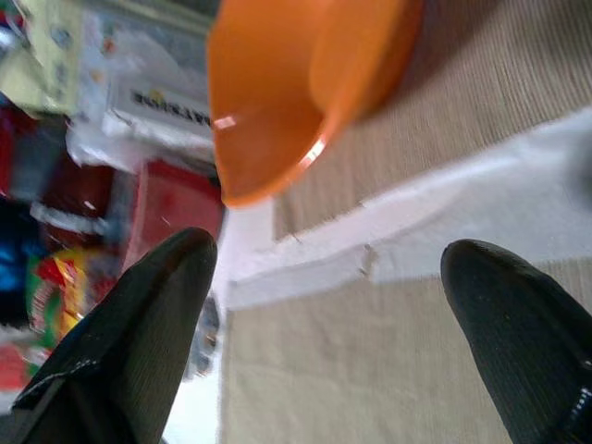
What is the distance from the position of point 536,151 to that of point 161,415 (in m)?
0.131

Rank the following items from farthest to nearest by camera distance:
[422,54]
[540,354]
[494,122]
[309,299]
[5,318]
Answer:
[5,318], [309,299], [422,54], [494,122], [540,354]

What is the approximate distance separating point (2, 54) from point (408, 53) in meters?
0.468

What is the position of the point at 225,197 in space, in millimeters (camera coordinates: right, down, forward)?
(-40, -13, 203)

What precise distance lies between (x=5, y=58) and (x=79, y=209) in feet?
0.608

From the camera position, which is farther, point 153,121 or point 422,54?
point 153,121

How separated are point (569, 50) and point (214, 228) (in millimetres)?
316

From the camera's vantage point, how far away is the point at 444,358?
0.141 metres

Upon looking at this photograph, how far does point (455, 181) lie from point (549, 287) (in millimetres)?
83

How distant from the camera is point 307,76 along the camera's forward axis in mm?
255

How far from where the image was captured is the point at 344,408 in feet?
0.613

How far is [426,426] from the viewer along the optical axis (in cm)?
14.4

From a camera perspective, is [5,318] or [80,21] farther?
[5,318]

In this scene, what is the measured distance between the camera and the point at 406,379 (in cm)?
15.6

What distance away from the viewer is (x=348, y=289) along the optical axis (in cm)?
19.6

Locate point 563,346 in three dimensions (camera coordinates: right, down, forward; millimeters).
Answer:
(43, 20, 61)

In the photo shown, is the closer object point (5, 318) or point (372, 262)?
point (372, 262)

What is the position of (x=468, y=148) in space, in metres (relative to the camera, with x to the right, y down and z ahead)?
(0.065, -0.028, 0.143)

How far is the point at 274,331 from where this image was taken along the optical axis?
25.9 centimetres

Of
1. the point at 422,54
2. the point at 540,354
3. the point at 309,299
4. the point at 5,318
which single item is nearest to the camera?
the point at 540,354

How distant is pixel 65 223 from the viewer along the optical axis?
42.2cm

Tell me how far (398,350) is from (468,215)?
0.065 meters

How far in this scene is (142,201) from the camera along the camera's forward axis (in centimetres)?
33.7
